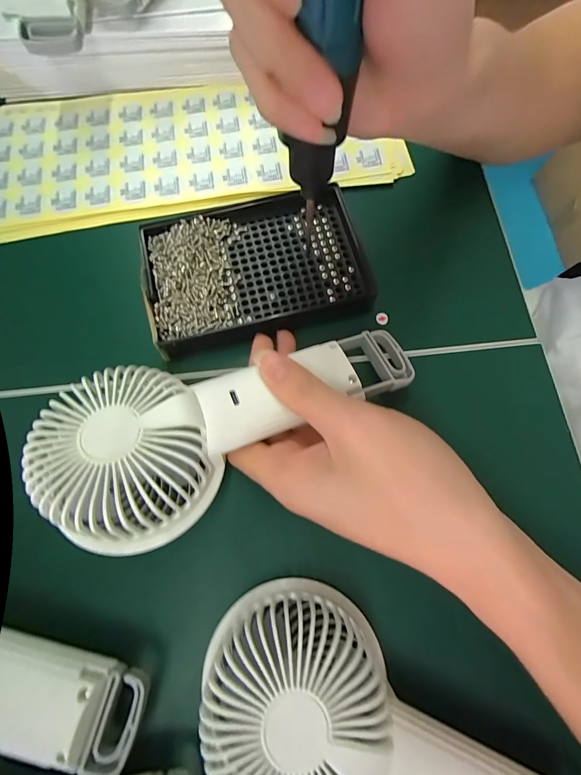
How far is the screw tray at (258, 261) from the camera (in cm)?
23.5
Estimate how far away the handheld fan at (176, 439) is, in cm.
18.6
